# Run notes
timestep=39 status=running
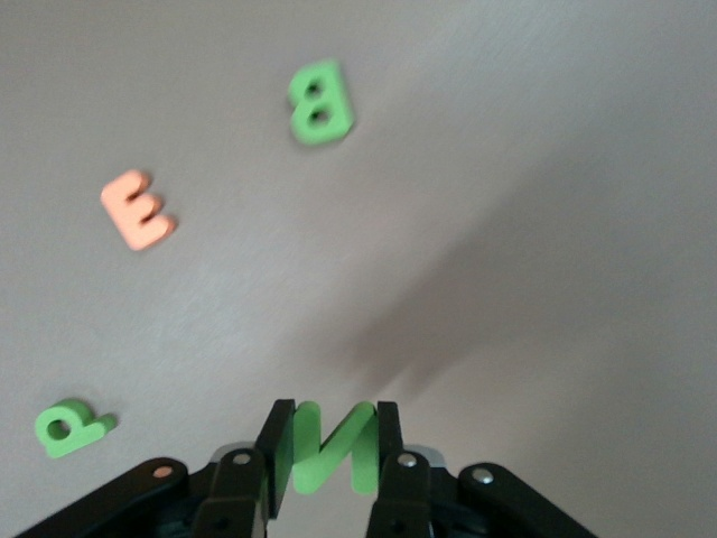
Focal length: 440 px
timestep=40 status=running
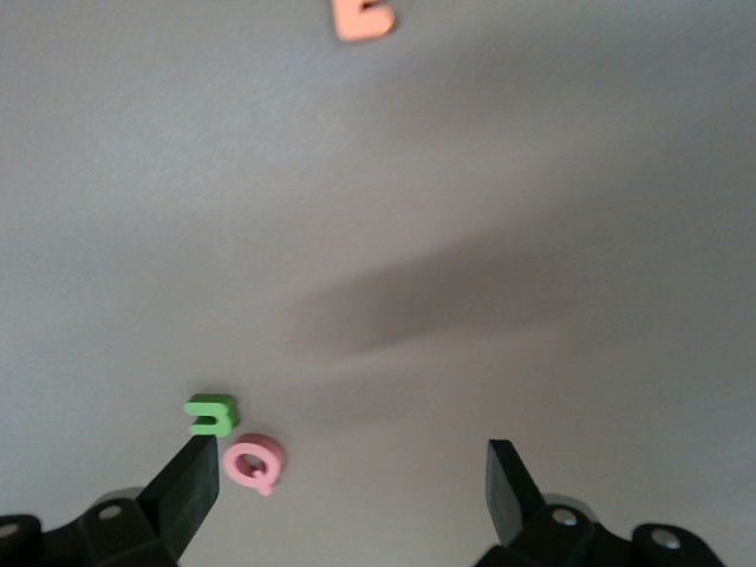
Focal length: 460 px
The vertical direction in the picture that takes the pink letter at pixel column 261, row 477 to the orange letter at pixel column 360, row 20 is up.
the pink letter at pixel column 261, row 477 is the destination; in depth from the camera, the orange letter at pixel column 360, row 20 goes farther
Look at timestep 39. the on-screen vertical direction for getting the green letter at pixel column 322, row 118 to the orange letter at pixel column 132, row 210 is down
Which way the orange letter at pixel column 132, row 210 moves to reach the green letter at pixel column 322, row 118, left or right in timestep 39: right.
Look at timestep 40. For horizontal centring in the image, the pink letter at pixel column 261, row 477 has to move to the right.
